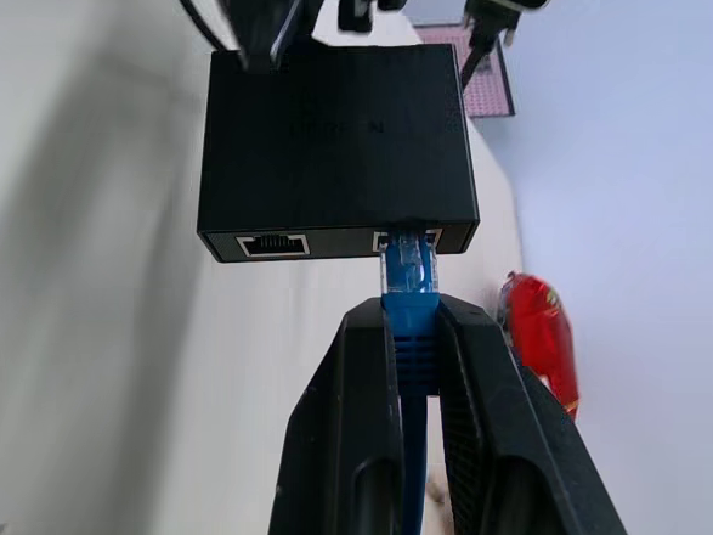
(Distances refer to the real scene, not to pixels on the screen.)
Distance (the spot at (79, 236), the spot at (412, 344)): 6.1 in
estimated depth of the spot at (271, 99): 4.8 in
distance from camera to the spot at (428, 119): 4.7 in
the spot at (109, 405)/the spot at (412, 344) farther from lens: the spot at (109, 405)
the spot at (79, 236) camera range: 7.3 in
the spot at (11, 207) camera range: 6.6 in
